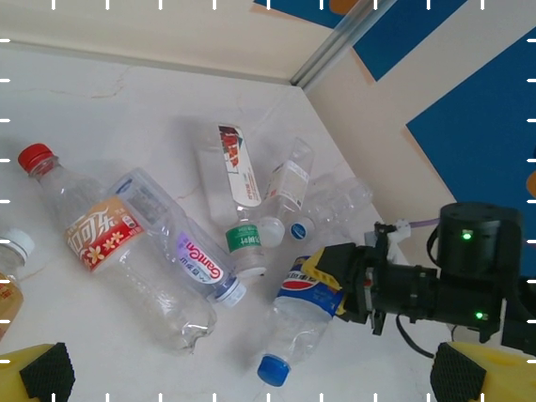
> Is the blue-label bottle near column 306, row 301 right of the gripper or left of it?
right
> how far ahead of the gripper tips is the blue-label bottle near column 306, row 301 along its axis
274 mm
